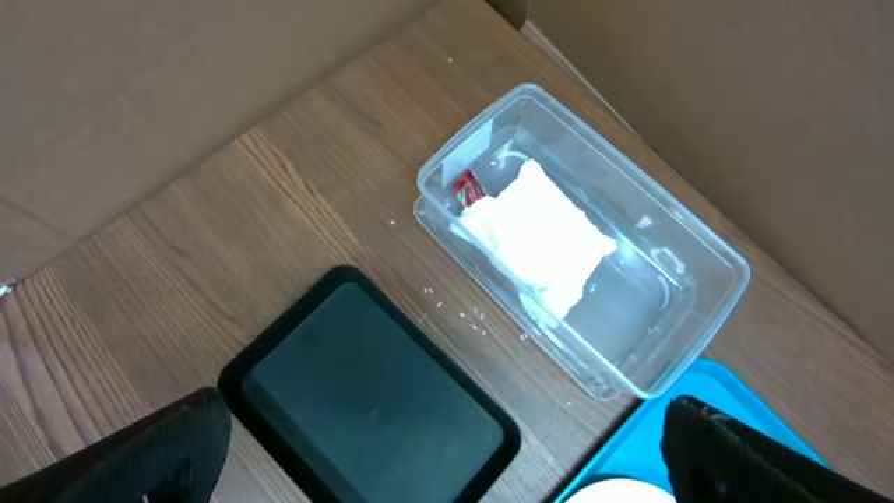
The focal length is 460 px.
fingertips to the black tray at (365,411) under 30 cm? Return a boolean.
False
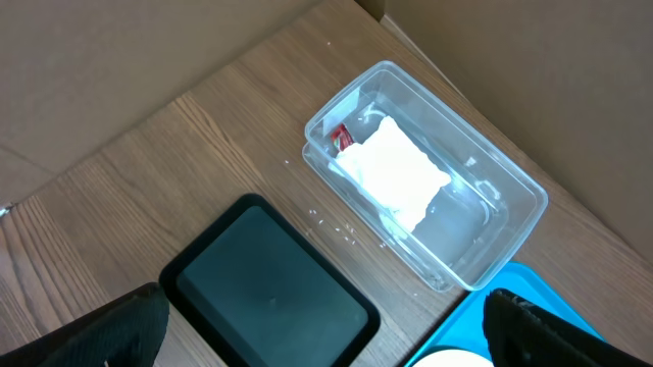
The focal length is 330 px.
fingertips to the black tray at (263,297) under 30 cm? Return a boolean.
False
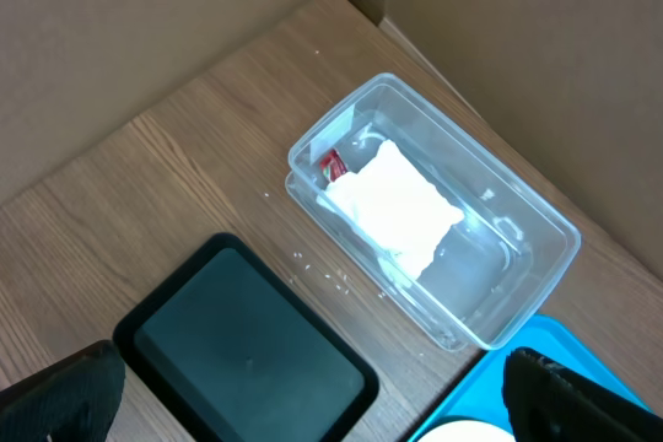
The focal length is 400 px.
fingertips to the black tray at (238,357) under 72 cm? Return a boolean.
True
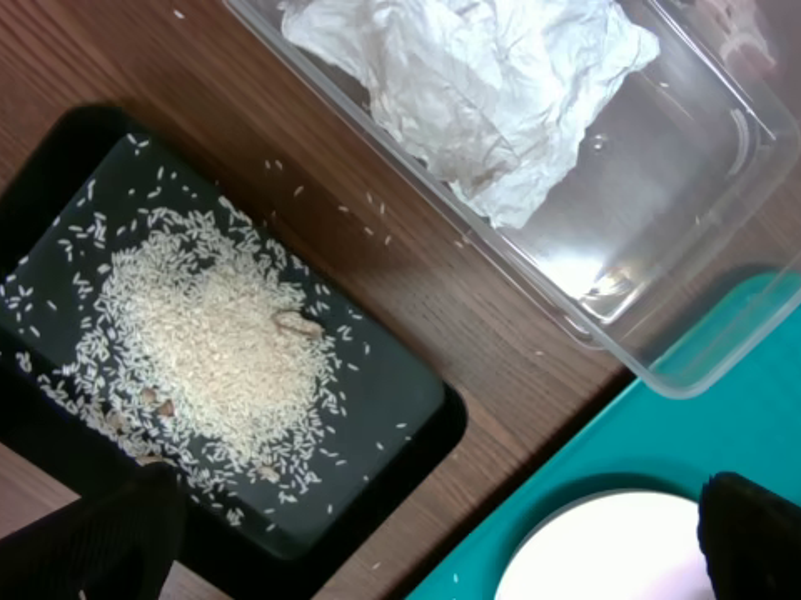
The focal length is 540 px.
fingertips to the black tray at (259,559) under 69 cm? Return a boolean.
True
